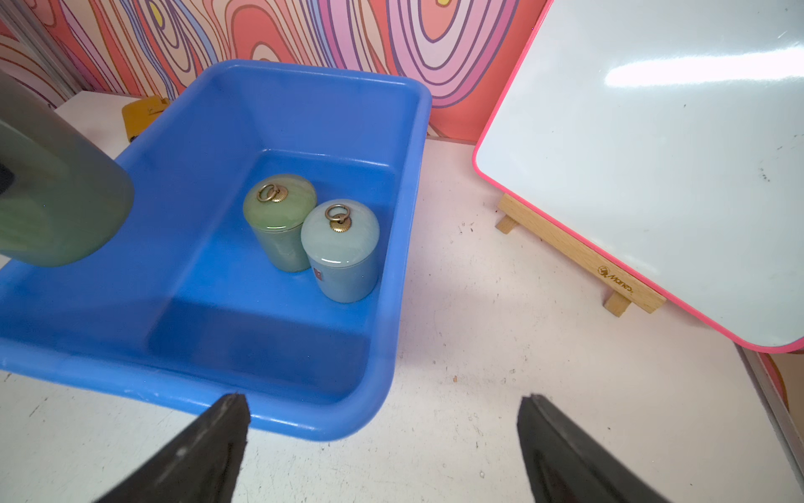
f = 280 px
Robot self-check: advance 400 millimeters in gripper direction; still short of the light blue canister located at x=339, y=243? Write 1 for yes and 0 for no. 0
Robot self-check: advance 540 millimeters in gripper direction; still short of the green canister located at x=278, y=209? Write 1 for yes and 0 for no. 0
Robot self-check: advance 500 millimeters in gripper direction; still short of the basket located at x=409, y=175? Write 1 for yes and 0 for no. 0
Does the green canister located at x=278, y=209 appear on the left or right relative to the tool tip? Hmm, left.
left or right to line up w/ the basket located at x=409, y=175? Right, as far as I can tell.
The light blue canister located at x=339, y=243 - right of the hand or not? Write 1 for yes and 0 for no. 0
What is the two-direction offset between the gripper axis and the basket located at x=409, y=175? Aligning the claw with the basket located at x=409, y=175 in gripper coordinates takes 17 millimeters to the right and 25 millimeters up.
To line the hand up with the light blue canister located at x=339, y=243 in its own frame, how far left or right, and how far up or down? Move the gripper 52 millimeters to the left and 29 millimeters down.
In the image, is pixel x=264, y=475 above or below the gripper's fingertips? In the image, pixel x=264, y=475 is below the gripper's fingertips.
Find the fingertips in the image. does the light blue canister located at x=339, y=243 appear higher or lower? The light blue canister located at x=339, y=243 is higher in the image.
